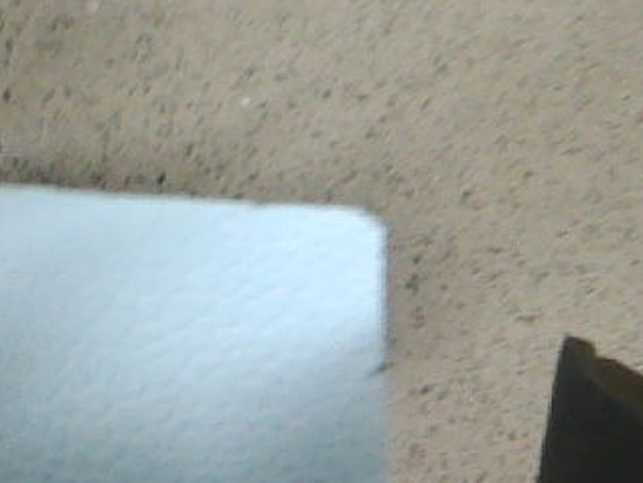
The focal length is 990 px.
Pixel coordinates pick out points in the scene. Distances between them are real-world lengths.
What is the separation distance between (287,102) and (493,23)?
0.08 m

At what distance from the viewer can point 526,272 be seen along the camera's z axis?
0.31m

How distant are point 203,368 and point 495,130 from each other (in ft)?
0.66

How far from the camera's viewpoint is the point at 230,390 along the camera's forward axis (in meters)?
0.13

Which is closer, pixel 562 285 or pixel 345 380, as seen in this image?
pixel 345 380

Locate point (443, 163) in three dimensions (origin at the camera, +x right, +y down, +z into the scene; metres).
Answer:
(0.036, -0.024, 0.303)

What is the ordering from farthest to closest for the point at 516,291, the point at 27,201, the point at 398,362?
the point at 516,291 > the point at 398,362 > the point at 27,201

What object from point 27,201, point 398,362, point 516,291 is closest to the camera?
point 27,201

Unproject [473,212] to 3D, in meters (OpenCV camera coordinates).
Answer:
(0.045, -0.009, 0.303)

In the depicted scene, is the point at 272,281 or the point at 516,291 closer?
the point at 272,281

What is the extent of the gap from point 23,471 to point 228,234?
0.04m

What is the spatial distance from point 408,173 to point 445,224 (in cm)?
1.8

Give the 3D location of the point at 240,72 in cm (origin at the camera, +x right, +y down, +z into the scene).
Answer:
(-2.3, -4.8, 28.1)

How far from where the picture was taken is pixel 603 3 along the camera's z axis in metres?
0.34

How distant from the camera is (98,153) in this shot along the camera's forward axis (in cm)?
25.8

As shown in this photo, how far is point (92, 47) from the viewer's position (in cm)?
26.3

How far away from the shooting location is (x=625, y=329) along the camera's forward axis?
317 mm

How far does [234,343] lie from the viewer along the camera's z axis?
133 millimetres

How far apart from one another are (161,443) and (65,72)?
157 mm

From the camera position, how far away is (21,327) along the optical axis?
121 mm

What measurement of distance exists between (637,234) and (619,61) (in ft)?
0.19

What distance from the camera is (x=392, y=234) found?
0.29 metres

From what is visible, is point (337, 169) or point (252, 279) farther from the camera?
point (337, 169)
